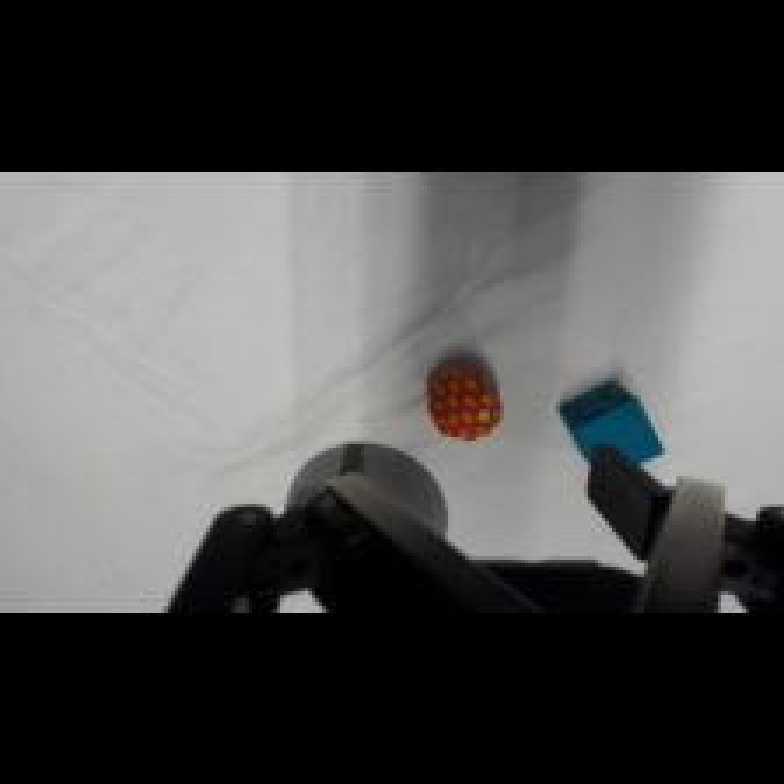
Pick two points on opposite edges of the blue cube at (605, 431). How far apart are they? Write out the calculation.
Actual span ≈ 5.8 cm
Edge pixels: (577, 447), (642, 412)
Span in the image = sqrt((642 - 577)^2 + (447 - 412)^2) = 74 px
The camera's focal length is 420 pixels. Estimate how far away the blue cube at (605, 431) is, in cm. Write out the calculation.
Distance from the camera = focal length * actual span / span in the image = 420 * 5.8 / 74 = 32.9 cm
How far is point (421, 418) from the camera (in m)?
0.42
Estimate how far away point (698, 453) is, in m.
0.41
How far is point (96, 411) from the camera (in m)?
0.45
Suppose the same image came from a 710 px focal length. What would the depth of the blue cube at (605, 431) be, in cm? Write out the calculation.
Distance from the camera = focal length * actual span / span in the image = 710 * 5.8 / 74 = 55.6 cm
